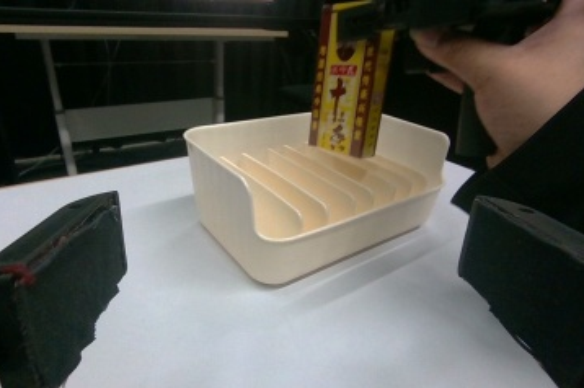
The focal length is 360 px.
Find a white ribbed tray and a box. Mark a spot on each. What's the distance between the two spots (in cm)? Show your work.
White ribbed tray: at (300, 204), depth ~ 28.4 cm
Box: at (354, 61), depth ~ 28.6 cm
Gap in the image plane ~ 12.4 cm
Depth gap = 28.6 - 28.4 = 0.2 cm
Distance = sqrt(gap in the image plane**2 + depth gap**2) = sqrt(12.4**2 + 0.2**2) = 12.4 cm
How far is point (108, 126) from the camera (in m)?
1.691
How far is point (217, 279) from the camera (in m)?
0.281
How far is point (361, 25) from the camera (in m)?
0.257
